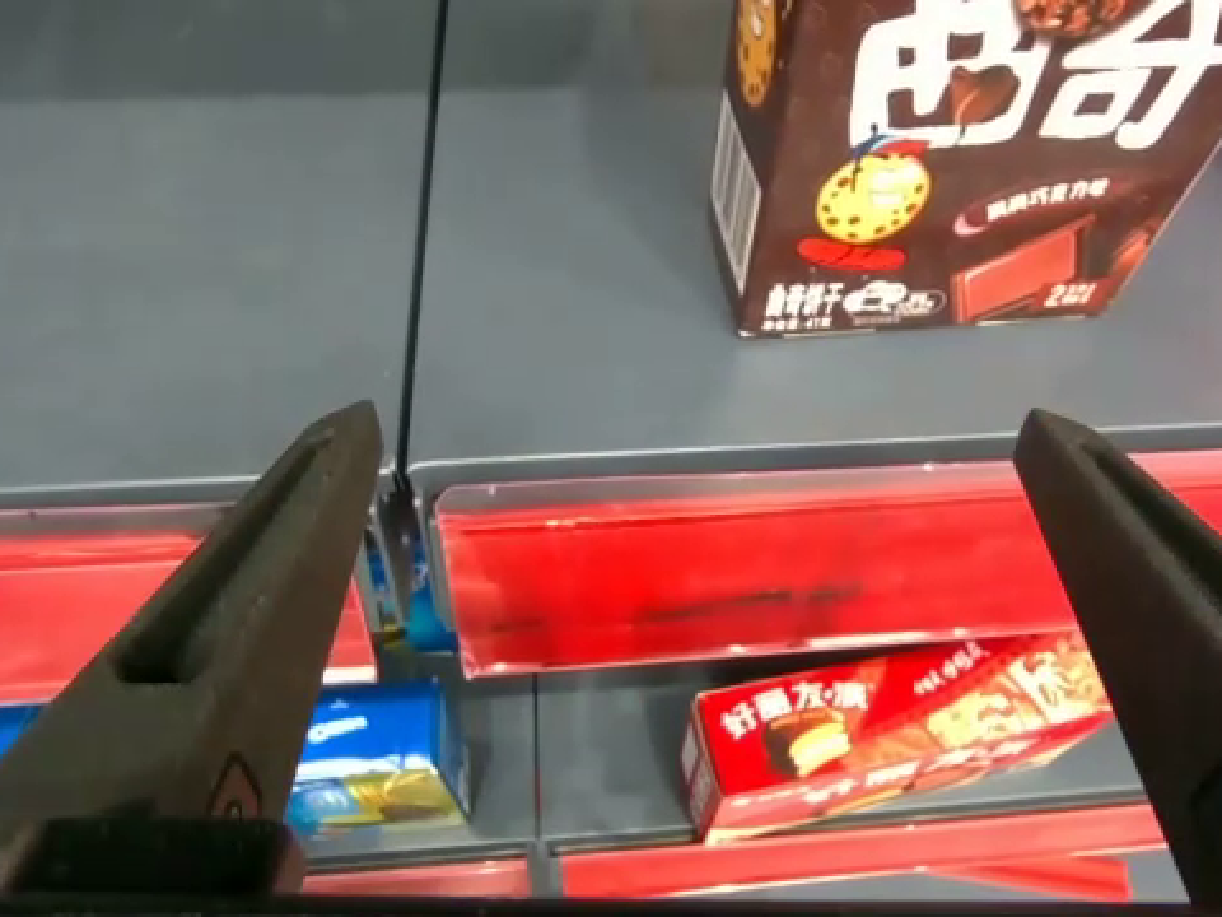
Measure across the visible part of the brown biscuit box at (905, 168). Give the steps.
True size ≈ 9.5 cm
Edge pixels: (714, 168), (1200, 168)
Size in the image = 1200 - 714 = 486 px
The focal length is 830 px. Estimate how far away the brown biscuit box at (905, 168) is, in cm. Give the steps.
Depth = focal length * true size / size in the image = 830 * 9.5 / 486 = 16.2 cm
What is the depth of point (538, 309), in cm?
19.2
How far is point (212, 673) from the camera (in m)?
0.07
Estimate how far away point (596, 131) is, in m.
0.23
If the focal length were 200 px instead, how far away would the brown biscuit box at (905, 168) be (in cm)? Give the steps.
Depth = focal length * true size / size in the image = 200 * 9.5 / 486 = 3.9 cm
